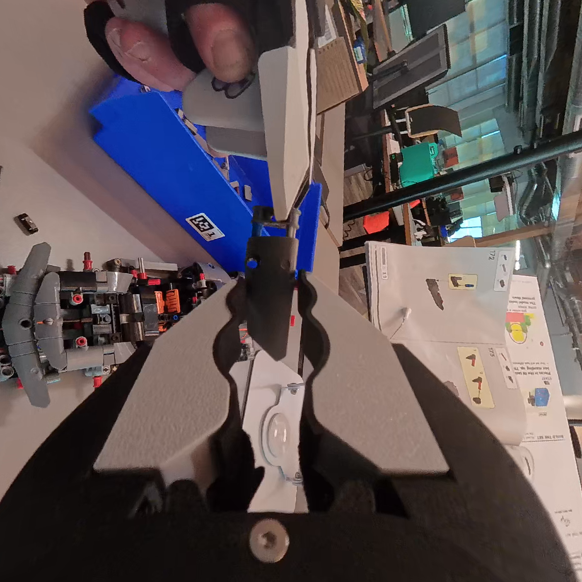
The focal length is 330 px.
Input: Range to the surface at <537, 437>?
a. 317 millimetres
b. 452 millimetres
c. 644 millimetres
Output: b
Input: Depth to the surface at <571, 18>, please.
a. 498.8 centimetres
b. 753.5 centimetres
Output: a
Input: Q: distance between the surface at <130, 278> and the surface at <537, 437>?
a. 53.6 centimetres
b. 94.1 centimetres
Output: a
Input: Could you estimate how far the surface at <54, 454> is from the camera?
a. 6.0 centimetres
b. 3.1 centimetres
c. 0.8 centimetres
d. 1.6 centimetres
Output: a
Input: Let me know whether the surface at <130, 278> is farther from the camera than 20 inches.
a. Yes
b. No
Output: b
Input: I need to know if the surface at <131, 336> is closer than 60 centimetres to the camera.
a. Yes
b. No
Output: a
